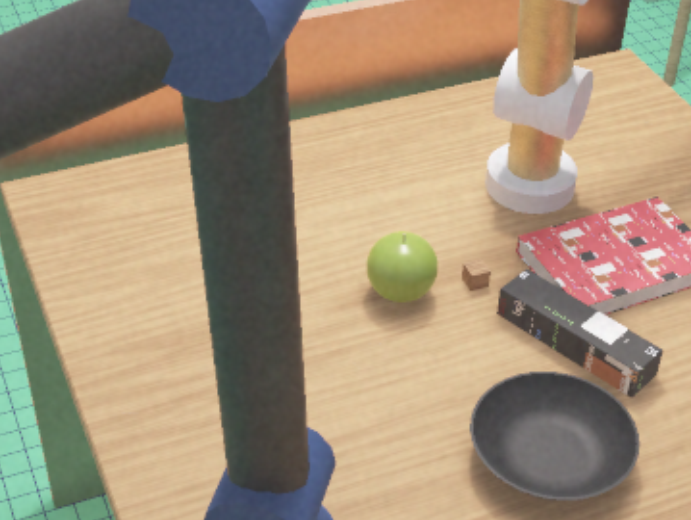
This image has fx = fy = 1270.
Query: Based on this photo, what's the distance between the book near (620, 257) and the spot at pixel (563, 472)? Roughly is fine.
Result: About 0.3 meters.
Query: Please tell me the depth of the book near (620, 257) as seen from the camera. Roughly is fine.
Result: About 1.4 meters.
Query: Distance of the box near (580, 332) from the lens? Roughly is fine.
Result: About 1.3 meters.
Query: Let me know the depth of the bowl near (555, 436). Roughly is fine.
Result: About 1.2 meters.
